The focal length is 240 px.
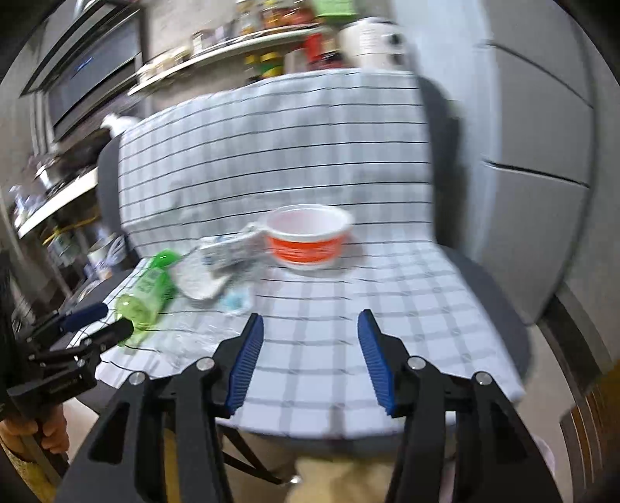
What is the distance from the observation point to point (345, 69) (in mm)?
359

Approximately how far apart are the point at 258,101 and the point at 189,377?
457mm

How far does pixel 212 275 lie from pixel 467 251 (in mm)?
577

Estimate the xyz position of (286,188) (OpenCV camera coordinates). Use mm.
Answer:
(-43, -135, 431)

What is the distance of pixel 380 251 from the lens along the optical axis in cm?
41.9

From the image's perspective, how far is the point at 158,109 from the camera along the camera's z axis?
0.739m

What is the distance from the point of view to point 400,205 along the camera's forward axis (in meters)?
0.419

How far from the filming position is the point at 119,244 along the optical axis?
2.884 feet

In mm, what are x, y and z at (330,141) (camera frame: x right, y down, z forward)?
(38, -215, 392)

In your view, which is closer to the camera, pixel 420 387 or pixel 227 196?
pixel 420 387

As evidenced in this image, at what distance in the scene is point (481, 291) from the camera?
27.7 centimetres

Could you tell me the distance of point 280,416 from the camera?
185mm

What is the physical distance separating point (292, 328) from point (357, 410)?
0.420ft

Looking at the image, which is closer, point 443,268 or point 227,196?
point 443,268

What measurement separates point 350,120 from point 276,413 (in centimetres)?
45.2

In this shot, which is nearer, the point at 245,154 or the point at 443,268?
the point at 443,268

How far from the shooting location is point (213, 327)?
28.3 cm

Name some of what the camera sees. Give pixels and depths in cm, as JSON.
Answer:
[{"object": "green bottle", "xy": [149, 288], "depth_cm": 30.2}, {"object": "chair", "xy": [500, 294], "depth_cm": 26.5}, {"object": "checked cloth", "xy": [388, 302], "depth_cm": 29.9}, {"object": "small blue-printed packet", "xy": [235, 300], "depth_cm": 32.7}, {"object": "white wrapper", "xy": [202, 283], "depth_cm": 34.8}, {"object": "crumpled white-and-blue carton", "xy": [229, 250], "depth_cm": 34.6}]
